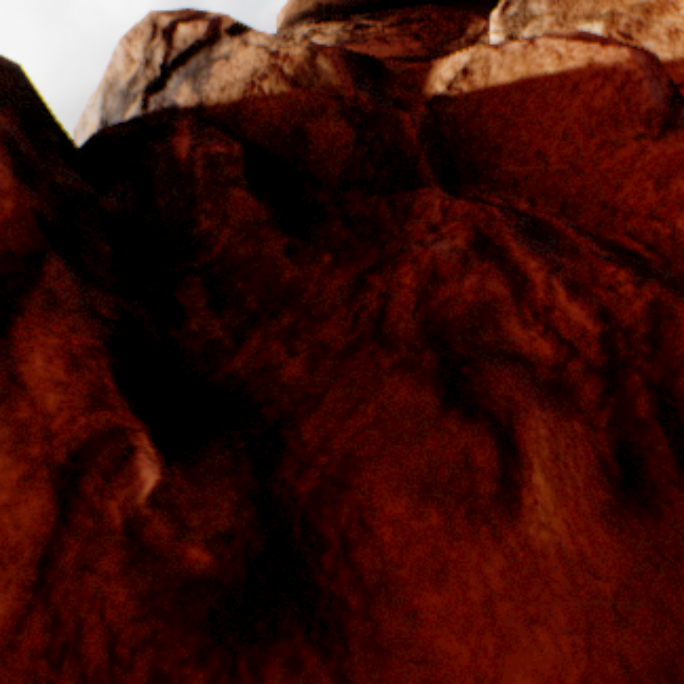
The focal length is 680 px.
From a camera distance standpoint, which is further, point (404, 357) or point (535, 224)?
point (535, 224)

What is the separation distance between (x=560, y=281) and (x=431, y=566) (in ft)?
7.24

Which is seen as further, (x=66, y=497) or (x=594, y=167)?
(x=594, y=167)

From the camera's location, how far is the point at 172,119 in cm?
731

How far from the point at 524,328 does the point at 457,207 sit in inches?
53.2

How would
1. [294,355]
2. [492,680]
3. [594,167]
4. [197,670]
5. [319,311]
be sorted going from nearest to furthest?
[492,680] < [197,670] < [294,355] < [319,311] < [594,167]

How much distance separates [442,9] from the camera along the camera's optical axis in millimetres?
15879

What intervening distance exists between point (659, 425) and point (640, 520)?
566 millimetres

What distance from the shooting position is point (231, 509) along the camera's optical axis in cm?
258

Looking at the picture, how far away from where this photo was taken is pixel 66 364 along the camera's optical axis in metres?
3.20

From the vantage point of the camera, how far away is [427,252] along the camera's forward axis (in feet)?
13.4

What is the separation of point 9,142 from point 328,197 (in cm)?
236

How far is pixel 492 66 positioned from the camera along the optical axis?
6.38 metres

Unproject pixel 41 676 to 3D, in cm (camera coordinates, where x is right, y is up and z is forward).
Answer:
(-97, -109, 216)

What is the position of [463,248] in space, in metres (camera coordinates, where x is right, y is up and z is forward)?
(0.73, 0.52, 4.08)

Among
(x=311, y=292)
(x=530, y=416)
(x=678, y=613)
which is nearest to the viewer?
(x=678, y=613)

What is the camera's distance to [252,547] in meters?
2.44

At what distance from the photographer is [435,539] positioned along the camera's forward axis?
231 cm

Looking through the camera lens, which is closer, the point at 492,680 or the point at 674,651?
the point at 492,680

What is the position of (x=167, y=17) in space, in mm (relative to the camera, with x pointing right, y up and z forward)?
(-1888, 3555, 8926)

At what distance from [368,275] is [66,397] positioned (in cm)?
196

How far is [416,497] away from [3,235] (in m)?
2.43

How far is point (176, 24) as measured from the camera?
8.69 meters
